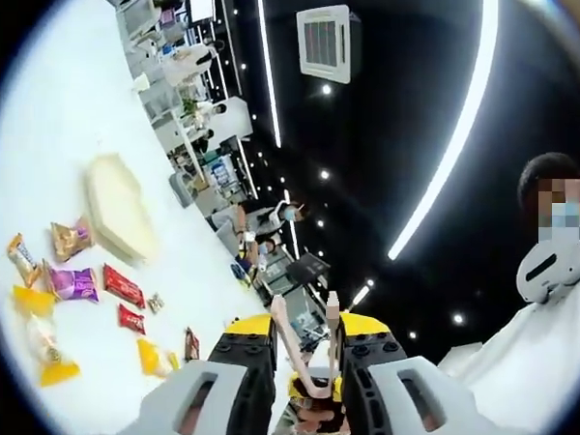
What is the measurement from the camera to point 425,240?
2.306 meters

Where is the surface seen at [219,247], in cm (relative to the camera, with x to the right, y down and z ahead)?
(-49.0, 21.0, 135.9)

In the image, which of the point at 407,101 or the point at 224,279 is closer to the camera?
the point at 224,279

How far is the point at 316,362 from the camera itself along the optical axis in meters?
0.230

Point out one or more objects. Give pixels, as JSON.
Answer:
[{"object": "white table", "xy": [45, 125]}, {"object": "cream hexagonal container", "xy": [119, 208]}]

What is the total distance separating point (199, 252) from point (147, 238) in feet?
1.487

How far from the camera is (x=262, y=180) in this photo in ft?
18.577

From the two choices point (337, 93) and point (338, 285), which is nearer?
point (337, 93)

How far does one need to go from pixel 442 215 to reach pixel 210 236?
94.09 inches

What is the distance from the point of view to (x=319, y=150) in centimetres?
339.2

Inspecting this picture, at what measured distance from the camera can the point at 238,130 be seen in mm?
5246

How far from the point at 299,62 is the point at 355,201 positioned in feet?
8.091

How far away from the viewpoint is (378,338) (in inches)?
2.78

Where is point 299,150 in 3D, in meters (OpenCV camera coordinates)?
(0.173, -1.337, 3.922)

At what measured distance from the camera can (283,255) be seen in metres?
5.249

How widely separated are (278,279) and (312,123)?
3664mm

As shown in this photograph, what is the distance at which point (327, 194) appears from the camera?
3913mm

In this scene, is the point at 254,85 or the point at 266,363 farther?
the point at 254,85
